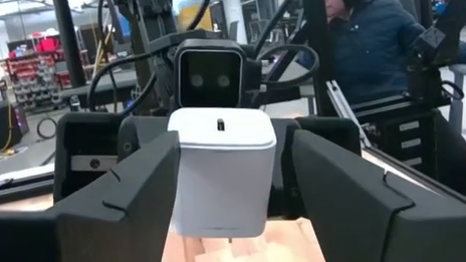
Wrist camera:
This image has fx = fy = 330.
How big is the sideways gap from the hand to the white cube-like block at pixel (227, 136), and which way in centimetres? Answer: 0.4cm left
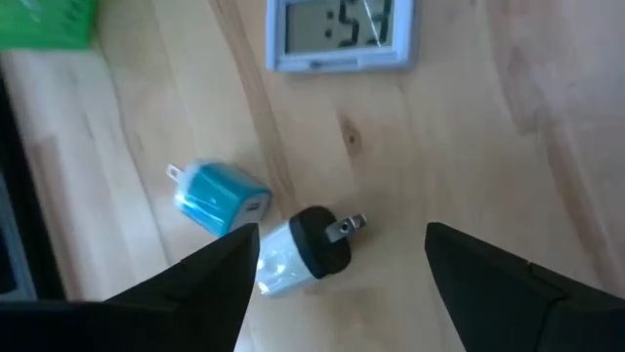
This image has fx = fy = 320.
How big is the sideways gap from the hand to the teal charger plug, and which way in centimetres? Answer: 5.2cm left
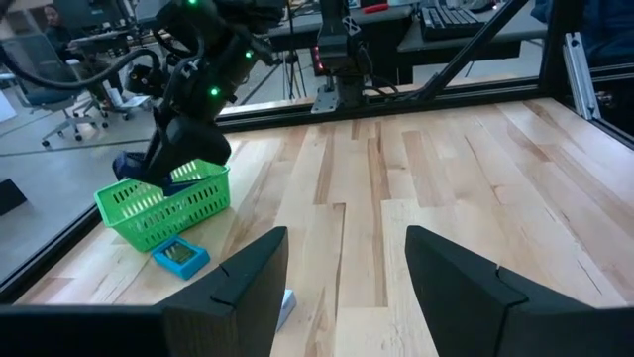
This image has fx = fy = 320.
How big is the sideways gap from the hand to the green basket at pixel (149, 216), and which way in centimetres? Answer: 20.8cm left
